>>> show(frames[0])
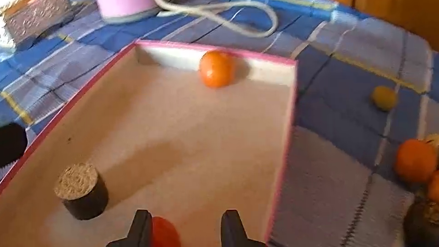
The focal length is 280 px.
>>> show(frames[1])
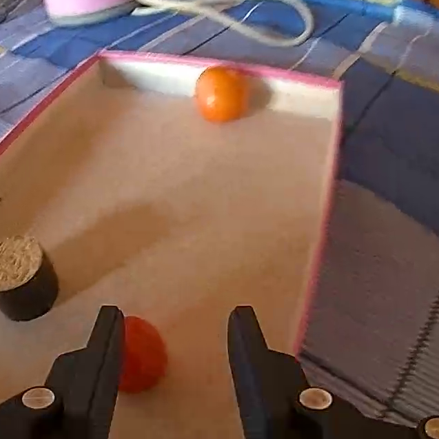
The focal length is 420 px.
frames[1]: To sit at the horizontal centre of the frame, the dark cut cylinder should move right.
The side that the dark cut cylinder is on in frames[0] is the left.
